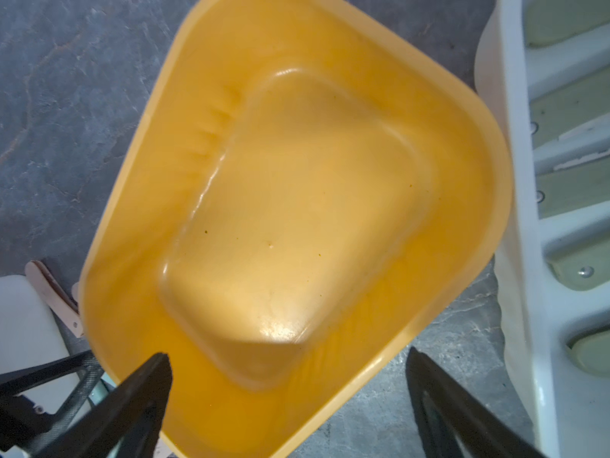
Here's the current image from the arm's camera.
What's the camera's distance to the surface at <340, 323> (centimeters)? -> 18.4 cm or so.
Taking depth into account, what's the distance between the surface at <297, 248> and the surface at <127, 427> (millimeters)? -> It's about 130 mm.
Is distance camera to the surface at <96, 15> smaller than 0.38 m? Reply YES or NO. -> YES.
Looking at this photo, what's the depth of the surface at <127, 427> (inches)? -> Maybe 2.7 in.
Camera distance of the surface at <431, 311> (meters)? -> Roughly 0.108 m.
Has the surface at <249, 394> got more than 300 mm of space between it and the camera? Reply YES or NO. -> NO.
